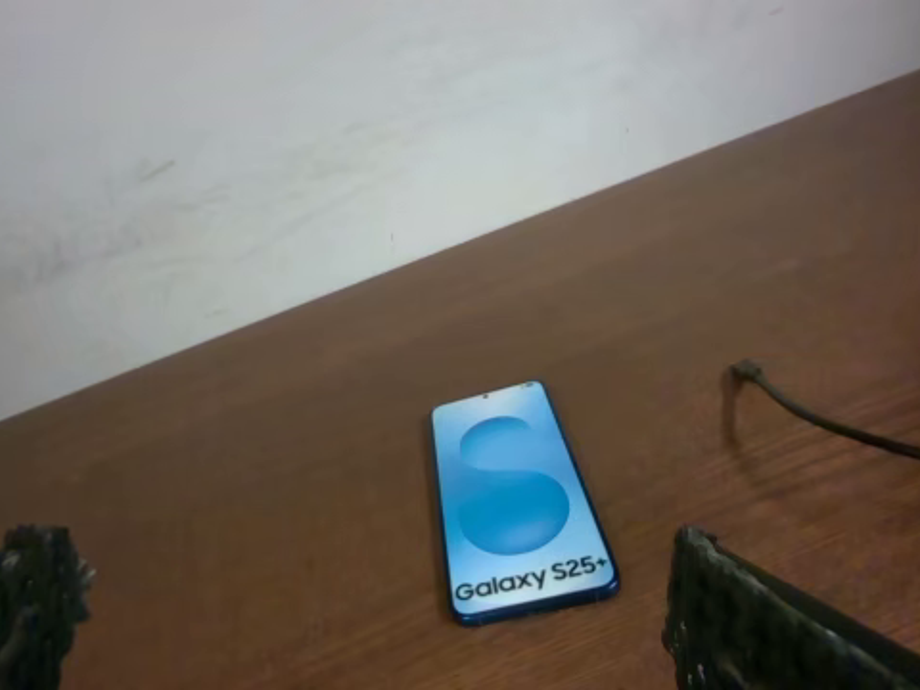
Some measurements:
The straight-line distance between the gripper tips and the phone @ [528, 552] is 0.216 meters.
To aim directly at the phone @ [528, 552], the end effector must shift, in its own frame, down.
